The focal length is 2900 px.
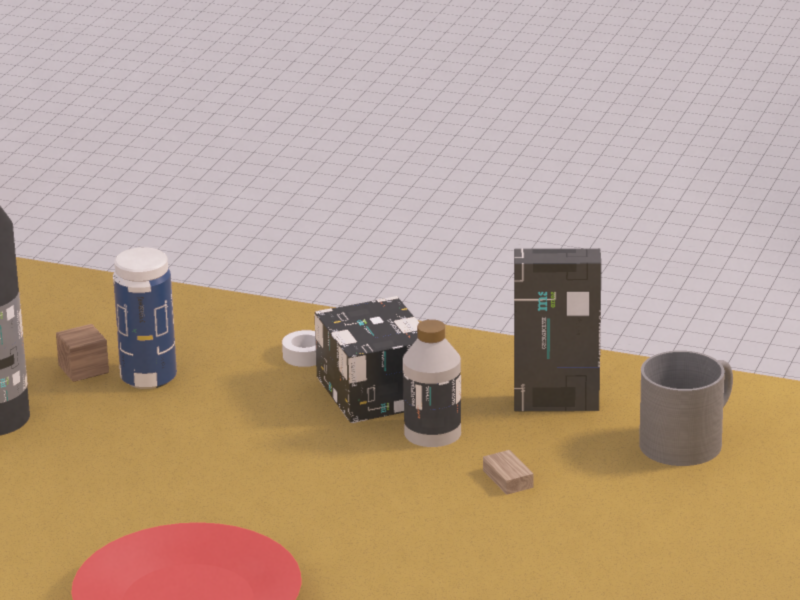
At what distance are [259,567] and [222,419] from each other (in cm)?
32.3

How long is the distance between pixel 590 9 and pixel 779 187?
3.137ft

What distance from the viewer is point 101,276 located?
11.499 feet

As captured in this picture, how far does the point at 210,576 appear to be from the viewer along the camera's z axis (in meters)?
2.903

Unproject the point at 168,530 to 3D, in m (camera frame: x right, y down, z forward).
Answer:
(-0.235, 0.234, 2.949)

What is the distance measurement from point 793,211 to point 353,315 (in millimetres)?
2255

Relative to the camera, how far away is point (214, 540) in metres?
2.941

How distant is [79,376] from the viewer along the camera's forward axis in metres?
3.272

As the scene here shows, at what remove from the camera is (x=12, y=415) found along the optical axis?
3.167m

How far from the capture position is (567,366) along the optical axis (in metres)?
3.166

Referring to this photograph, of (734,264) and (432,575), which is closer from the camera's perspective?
(432,575)

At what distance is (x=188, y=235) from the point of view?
5.291m

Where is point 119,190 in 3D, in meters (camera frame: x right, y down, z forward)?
(-0.529, -0.206, 5.467)

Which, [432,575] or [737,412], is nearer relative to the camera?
[432,575]

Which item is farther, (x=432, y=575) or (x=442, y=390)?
(x=442, y=390)

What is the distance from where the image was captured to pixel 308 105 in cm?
580.5

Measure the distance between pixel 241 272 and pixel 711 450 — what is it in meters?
2.165

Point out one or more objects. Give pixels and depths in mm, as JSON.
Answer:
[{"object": "box", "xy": [557, 329], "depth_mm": 3145}, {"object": "bottle", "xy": [432, 388], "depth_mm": 3096}]
